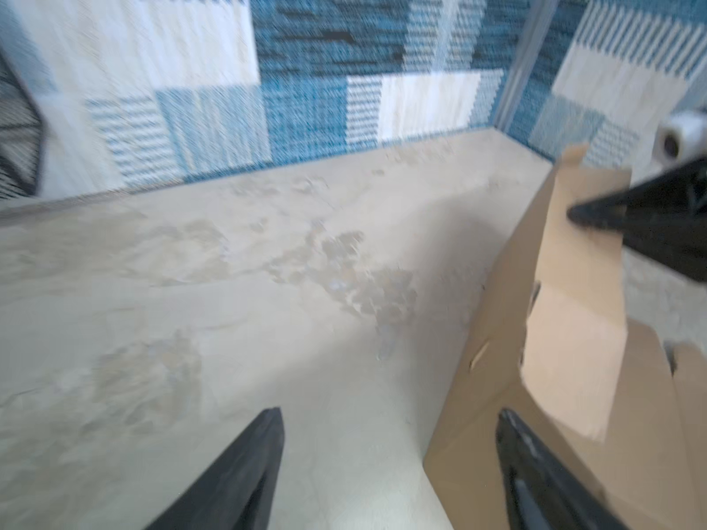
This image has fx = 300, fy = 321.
Q1. Based on the wrist camera image, which vertical direction must the end effector shift to point directly at the box seen at column 646, row 440?
A1. In the wrist camera frame, the gripper points at the box seen at column 646, row 440 by going down.

Q2. From this vantage point, how far off is the box seen at column 646, row 440?
A2. The distance from the camera to the box seen at column 646, row 440 comes out to 26.1cm.

Q3. Camera view: the box seen at column 646, row 440 left or right of the gripper?
A3. With respect to the fingers, the box seen at column 646, row 440 is located on the right.

